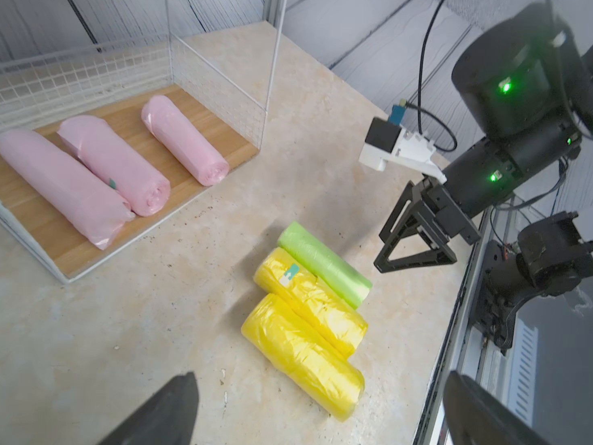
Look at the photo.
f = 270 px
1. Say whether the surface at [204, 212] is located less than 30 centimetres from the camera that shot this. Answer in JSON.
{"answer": false}
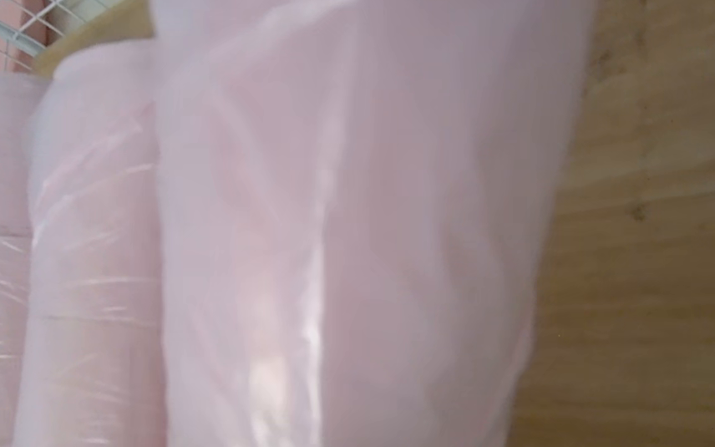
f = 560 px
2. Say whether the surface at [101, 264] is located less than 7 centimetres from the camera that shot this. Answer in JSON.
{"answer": false}
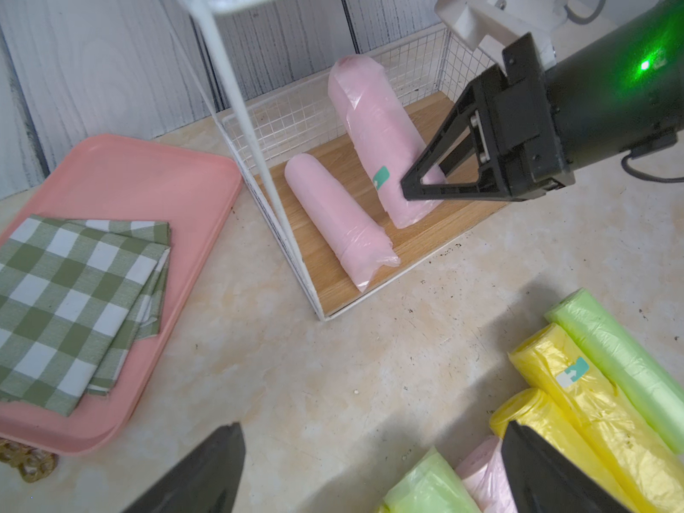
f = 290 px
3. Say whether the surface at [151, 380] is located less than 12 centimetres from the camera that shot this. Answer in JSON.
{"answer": false}
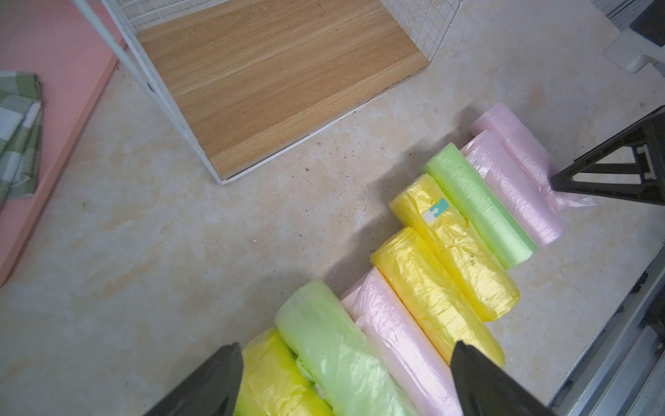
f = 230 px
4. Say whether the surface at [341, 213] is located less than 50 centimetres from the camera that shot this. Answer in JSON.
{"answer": true}
